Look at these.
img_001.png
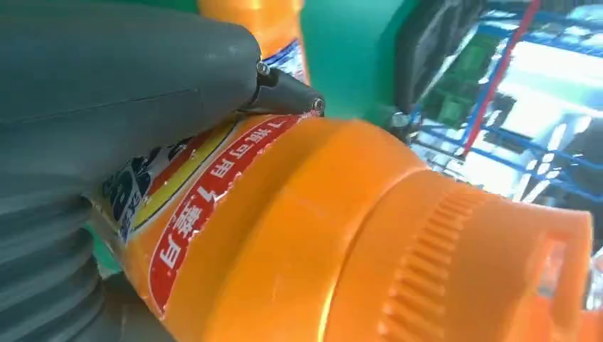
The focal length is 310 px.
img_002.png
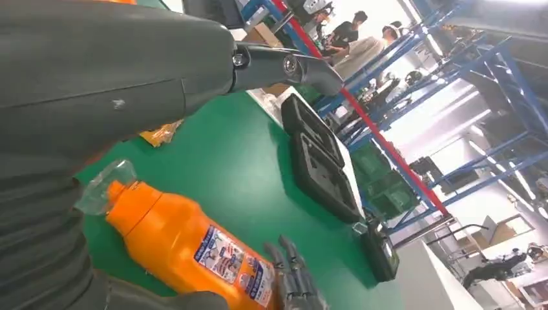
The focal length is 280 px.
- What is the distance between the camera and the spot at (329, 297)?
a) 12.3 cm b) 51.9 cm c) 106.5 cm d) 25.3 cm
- b)
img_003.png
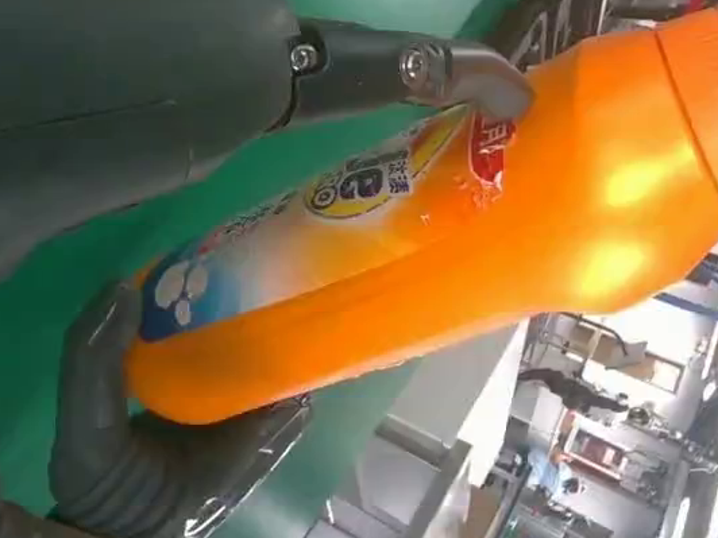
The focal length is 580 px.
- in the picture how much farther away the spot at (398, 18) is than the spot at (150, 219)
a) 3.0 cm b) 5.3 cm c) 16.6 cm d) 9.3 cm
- c)
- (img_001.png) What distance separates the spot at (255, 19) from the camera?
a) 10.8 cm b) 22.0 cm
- b)
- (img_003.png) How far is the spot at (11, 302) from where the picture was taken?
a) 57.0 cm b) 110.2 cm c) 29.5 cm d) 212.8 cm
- c)
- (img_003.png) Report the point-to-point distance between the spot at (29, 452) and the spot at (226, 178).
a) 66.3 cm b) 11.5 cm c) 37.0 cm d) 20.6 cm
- d)
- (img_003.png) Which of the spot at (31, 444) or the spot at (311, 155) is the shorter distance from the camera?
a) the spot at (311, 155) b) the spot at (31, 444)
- b)
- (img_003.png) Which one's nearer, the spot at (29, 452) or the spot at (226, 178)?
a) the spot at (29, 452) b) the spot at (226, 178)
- a)
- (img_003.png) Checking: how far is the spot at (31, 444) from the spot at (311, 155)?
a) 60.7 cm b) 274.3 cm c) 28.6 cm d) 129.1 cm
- c)
